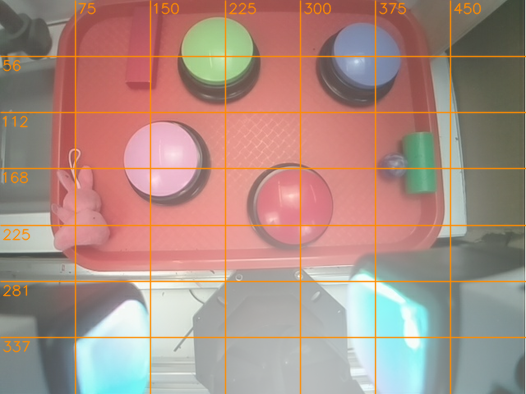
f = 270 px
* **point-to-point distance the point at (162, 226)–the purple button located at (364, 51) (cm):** 27
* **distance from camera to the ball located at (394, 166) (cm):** 27
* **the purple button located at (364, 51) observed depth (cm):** 26
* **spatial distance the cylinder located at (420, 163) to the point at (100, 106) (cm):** 34
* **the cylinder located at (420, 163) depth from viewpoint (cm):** 27
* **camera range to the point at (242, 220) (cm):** 29
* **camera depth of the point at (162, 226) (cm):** 28
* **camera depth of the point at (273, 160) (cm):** 29
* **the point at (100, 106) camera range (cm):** 29
